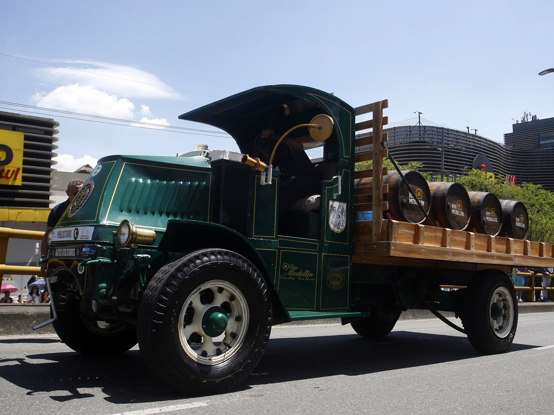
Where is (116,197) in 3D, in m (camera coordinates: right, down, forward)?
(-1.28, -0.08, 3.99)

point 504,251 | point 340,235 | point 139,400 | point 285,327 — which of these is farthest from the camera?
point 285,327

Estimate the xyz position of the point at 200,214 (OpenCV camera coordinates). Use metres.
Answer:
(-0.67, 0.06, 4.39)

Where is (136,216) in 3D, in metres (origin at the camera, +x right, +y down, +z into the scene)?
(-1.15, 0.07, 4.05)

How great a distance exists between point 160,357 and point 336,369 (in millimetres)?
2141

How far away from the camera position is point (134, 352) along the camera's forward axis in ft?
17.5

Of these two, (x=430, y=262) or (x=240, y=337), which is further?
(x=430, y=262)

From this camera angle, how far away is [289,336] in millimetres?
7249

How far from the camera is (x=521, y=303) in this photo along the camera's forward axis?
48.5ft

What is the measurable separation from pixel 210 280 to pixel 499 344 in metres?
4.24

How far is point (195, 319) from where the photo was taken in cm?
367

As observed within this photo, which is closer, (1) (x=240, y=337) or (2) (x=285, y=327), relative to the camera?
(1) (x=240, y=337)

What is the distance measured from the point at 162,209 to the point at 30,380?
162 centimetres

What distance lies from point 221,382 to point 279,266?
1.27m

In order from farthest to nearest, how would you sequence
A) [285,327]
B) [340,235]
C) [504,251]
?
[285,327] > [504,251] > [340,235]

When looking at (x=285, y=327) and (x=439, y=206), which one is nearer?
(x=439, y=206)

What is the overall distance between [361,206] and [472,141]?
64.4 metres

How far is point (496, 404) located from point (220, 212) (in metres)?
2.63

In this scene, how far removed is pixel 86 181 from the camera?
4343mm

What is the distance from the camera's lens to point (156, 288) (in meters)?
3.40

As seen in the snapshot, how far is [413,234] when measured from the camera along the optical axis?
5374mm

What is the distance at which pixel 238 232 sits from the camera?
13.6 ft

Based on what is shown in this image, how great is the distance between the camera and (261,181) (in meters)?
4.50
